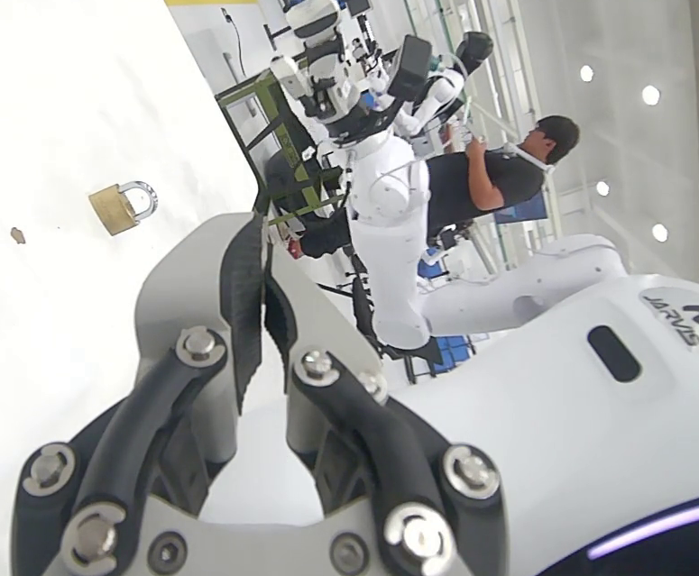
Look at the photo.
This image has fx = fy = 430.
At what distance from the camera does the padlock seen at <123, 205> appear?
A) 563 mm
B) 855 mm
C) 371 mm
D) 1299 mm
=> C
Which has more distance from the camera: pixel <655, 95> or pixel <35, 229>?
A) pixel <655, 95>
B) pixel <35, 229>
=> A
So how far is pixel <584, 212> from the padlock seen at <123, 205>?
A) 30168 mm
B) 6529 mm
C) 14034 mm
=> B
what depth is pixel <25, 71> at
A) 210 mm
B) 490 mm
C) 748 mm
D) 321 mm
=> D
What's the z-distance of pixel <626, 366> from the camera?
A) 1861 mm
B) 408 mm
C) 872 mm
=> B
Depth to pixel <620, 304>, please.
A) 458 mm
B) 865 mm
C) 1635 mm
D) 242 mm
=> A
Checking: how far is pixel <505, 351> from my camera right now?
A) 212 mm
B) 138 mm
C) 326 mm
D) 501 mm
=> D
How far does pixel <584, 212> lie from the point of view of this shot?
A) 5984 mm
B) 10253 mm
C) 3493 mm
D) 2038 mm
=> A
